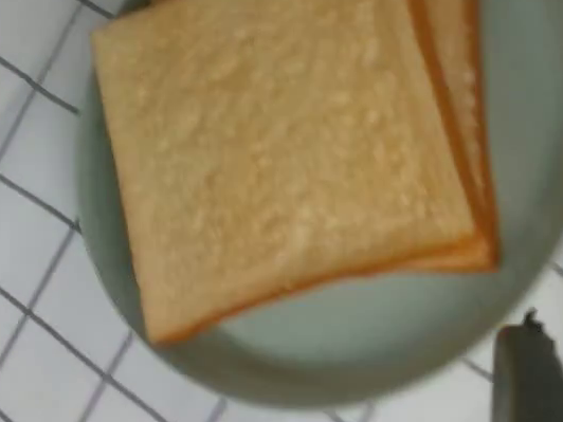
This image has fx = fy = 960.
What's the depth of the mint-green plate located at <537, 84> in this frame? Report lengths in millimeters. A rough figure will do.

290

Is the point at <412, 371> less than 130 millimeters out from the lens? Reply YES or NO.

NO.

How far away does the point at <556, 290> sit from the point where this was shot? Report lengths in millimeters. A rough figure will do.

290

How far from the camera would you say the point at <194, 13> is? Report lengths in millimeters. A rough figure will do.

319

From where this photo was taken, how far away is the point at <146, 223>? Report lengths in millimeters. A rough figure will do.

320

